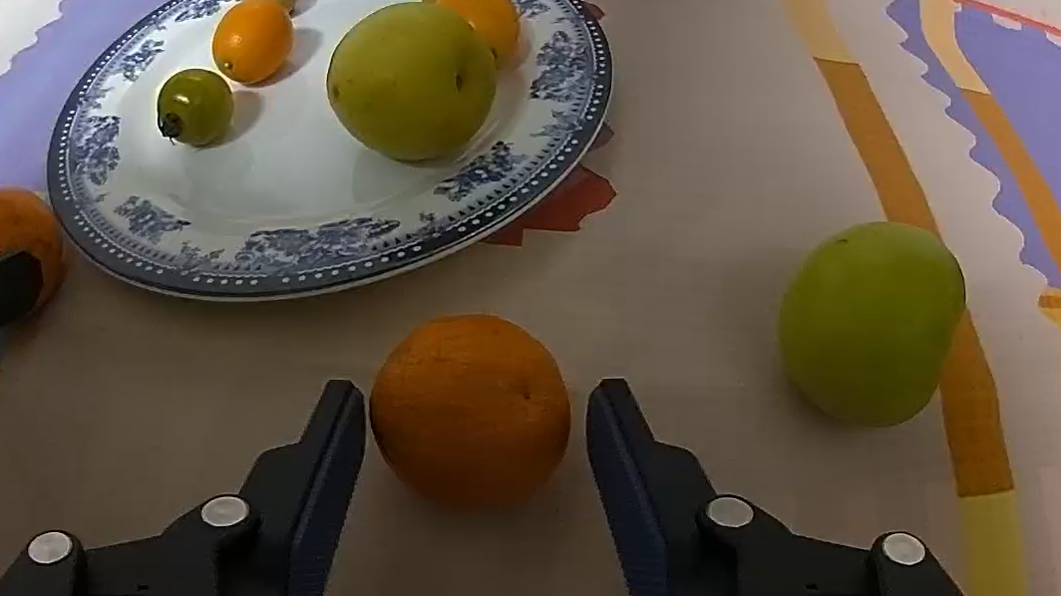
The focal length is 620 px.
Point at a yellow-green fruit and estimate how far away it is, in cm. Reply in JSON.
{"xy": [408, 76], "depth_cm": 16.6}
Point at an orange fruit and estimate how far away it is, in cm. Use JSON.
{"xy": [469, 396], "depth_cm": 10.9}
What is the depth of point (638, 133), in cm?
20.5
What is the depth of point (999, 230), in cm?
17.1
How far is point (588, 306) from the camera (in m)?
0.16
